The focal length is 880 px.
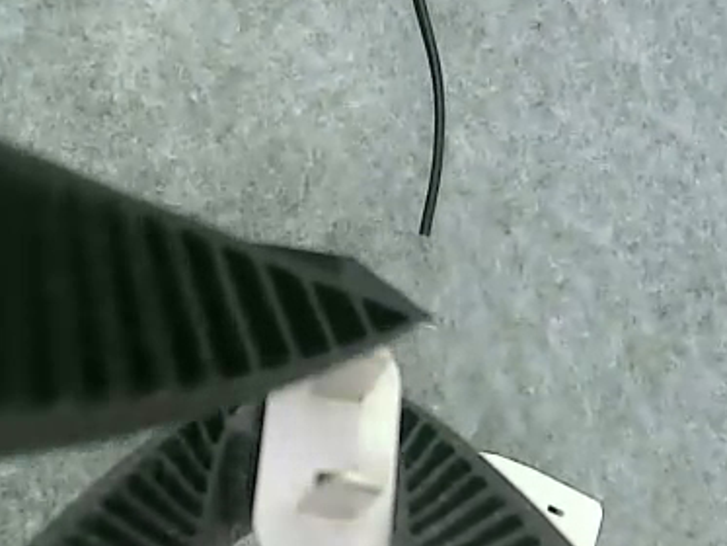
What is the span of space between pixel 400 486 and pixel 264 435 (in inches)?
0.68

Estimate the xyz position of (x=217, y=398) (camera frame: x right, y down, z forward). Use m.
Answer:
(-0.011, 0.009, 0.066)

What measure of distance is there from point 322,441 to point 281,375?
0.032 metres

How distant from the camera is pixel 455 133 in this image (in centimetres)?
29.2

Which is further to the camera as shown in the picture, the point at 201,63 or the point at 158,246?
the point at 201,63

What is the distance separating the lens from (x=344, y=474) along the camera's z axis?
0.100 metres

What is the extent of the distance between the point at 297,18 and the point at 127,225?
0.228 m

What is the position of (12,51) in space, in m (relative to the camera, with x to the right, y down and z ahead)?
(-0.095, -0.060, 0.241)

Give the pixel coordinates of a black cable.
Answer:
(439, 119)

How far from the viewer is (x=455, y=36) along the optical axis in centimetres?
29.7

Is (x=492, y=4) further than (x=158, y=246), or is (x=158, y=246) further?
(x=492, y=4)

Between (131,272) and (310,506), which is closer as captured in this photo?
(131,272)

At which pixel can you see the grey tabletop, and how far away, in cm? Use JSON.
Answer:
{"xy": [671, 188], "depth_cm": 32.6}

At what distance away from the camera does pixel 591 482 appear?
0.966ft

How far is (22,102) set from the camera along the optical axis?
24.0 cm

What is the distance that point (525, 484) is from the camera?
0.262m

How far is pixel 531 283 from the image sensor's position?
296 mm

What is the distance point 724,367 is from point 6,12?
267 mm

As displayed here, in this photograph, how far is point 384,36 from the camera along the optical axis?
11.29 inches

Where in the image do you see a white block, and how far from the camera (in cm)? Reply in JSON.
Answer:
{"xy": [324, 488], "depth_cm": 10.0}
